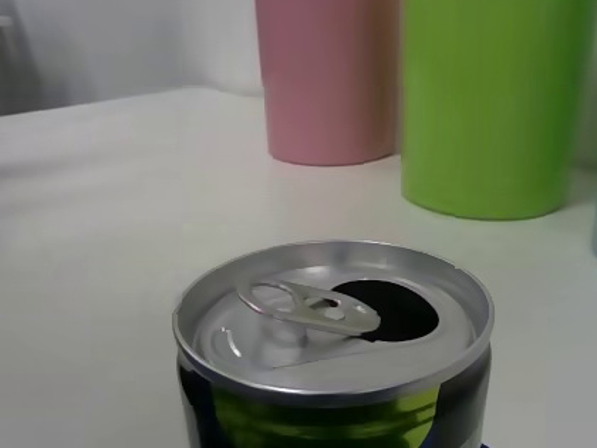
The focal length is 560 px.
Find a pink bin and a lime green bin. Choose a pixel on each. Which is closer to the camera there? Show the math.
Pink bin: at (327, 20), depth ≈ 53.6 cm
Lime green bin: at (498, 33), depth ≈ 39.6 cm
Compare the depths: 39.6 < 53.6
Closer to the camera: lime green bin
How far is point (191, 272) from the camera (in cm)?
39.2
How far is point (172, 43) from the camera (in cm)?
108.8
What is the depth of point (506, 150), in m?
0.435
